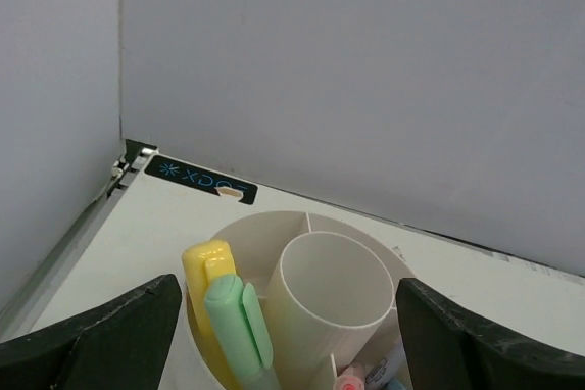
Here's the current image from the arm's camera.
1. Which way is the mint-green marker at (232, 305) from the gripper, left or right? Tell me briefly.
Left, no doubt.
